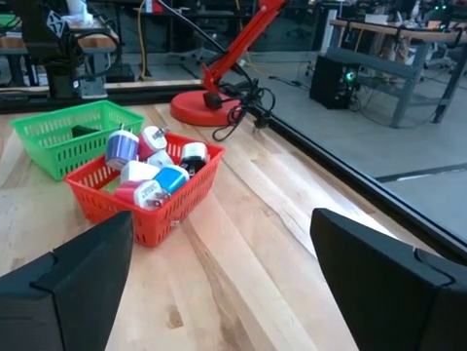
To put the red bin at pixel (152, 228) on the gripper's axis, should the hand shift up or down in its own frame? down
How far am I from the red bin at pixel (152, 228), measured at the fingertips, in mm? 189mm
